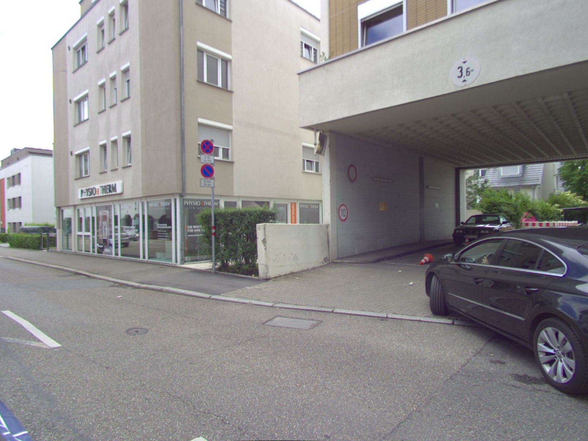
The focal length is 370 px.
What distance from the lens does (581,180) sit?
38005 mm

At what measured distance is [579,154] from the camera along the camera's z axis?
55.2 ft

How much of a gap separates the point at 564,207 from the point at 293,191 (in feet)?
89.5

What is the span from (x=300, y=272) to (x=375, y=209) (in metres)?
4.60

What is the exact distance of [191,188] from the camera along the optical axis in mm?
13073

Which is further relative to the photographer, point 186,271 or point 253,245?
point 186,271

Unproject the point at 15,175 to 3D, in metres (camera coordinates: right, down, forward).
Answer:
(-34.81, -5.47, 44.63)

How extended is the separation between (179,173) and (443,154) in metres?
11.1

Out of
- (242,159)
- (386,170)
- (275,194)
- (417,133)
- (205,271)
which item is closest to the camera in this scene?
(205,271)

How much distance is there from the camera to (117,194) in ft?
51.0

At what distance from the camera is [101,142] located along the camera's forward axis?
1676 centimetres

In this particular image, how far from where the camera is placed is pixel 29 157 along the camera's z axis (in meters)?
46.7

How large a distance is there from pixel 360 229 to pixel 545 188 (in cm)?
4125

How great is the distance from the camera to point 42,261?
16090mm

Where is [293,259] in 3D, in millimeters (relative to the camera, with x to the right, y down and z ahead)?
(-27, 1015, 9853)

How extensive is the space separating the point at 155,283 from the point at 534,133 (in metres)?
12.7

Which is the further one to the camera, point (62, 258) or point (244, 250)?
point (62, 258)

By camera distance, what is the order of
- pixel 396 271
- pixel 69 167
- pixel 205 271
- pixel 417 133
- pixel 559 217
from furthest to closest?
1. pixel 559 217
2. pixel 69 167
3. pixel 417 133
4. pixel 205 271
5. pixel 396 271

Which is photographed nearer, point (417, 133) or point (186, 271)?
point (186, 271)

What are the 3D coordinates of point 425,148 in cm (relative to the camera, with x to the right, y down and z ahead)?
(520, -277, 1467)

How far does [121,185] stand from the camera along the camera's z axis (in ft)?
50.3

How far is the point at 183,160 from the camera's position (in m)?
12.8

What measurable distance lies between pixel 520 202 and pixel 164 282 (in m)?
25.1
